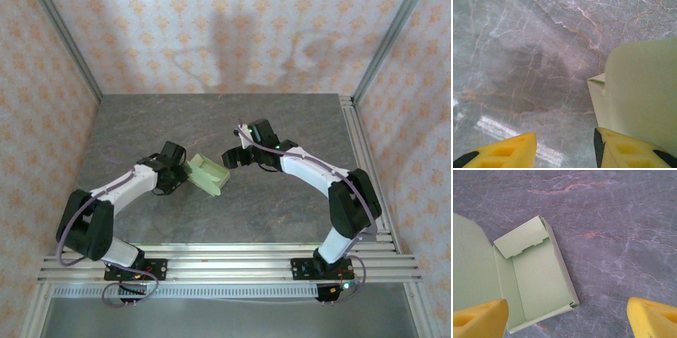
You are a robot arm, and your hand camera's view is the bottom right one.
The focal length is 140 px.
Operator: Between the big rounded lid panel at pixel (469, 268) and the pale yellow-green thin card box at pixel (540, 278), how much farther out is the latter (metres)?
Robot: Approximately 0.061 m.
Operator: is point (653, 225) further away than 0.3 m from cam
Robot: No.
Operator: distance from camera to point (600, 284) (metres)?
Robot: Approximately 0.207 m.
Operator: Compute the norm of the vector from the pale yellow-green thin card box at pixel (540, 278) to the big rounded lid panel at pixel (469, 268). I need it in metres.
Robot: Approximately 0.106 m.
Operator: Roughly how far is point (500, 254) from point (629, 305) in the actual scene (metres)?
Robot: Approximately 0.228 m.
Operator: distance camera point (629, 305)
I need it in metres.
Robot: Approximately 0.091 m.
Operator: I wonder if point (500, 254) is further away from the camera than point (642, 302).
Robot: Yes.
